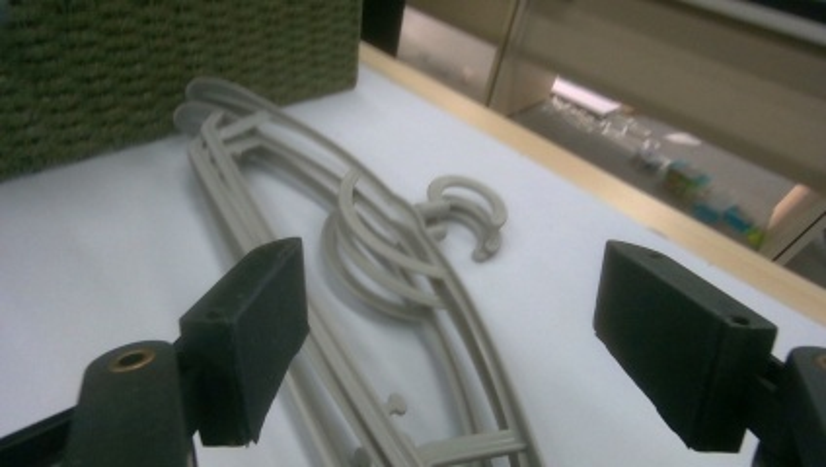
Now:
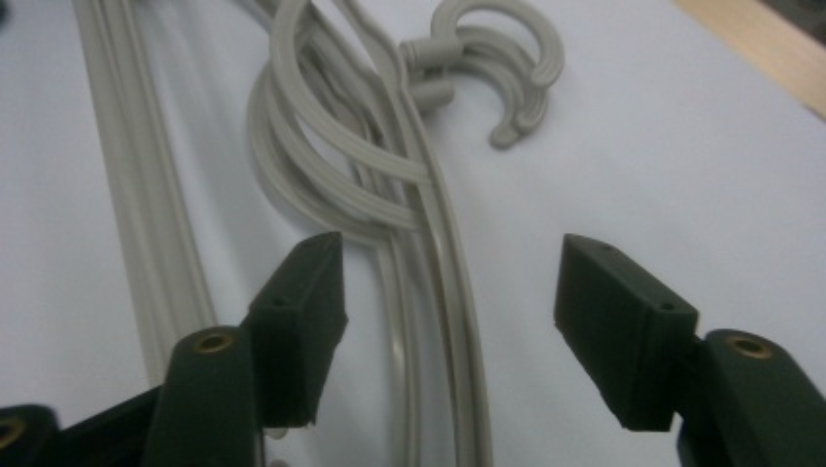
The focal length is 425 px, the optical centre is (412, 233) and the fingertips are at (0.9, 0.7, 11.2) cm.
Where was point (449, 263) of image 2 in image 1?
[476, 326]
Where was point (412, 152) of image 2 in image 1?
[435, 261]
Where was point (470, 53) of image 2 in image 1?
[453, 209]
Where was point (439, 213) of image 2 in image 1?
[461, 295]
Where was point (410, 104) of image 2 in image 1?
[427, 234]
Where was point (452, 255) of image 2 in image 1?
[477, 321]
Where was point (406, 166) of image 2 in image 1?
[432, 269]
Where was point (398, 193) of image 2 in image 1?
[429, 287]
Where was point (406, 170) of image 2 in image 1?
[433, 271]
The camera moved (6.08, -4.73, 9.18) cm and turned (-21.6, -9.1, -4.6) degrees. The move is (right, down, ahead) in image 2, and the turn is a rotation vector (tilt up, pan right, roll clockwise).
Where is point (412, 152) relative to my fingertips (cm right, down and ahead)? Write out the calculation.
Match in image 1: (435, 261)
Lens distortion: small
Corrected for the turn = (435, 261) rotated by (21.6, 9.1, 4.6) degrees = (512, 100)
Parallax in x = 512 − 412 = 100 px
Pixels from centre = 512 − 412 = 100 px
Depth = (focal length × move right − pixels from centre × move ahead) / parallax = (425 × 6.08 − 100 × 9.18) / 100 = (2584 − 918) / 100 = 1666 / 100 = 16.7 cm
Right of the camera = (x − centre x) × depth / focal length = (412 − 412) × 16.7 / 425 = 0.0 cm
Down from the camera = (y − centre y) × depth / focal length = (152 − 233) × 16.7 / 425 = -3.2 cm
From the fingertips = (right, down, depth) − fingertips = (0.0, -3.2, 16.7) − (0.9, 0.7, 11.2) = (-0.9, -3.9, 5.5) cm
Between the fingers? no
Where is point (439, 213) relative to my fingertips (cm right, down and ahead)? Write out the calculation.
Match in image 1: (461, 295)
Lens distortion: small
Corrected for the turn = (461, 295) rotated by (21.6, 9.1, 4.6) degrees = (535, 139)
Parallax in x = 535 − 439 = 96 px
Pixels from centre = 535 − 412 = 123 px
Depth = (focal length × move right − pixels from centre × move ahead) / parallax = (425 × 6.08 − 123 × 9.18) / 96 = (2584 − 1129.14) / 96 = 1454.86 / 96 = 15.2 cm
Right of the camera = (x − centre x) × depth / focal length = (439 − 412) × 15.2 / 425 = 1.0 cm
Down from the camera = (y − centre y) × depth / focal length = (213 − 233) × 15.2 / 425 = -0.7 cm
From the fingertips = (right, down, depth) − fingertips = (1.0, -0.7, 15.2) − (0.9, 0.7, 11.2) = (0.1, -1.4, 4.0) cm
Between the fingers? no
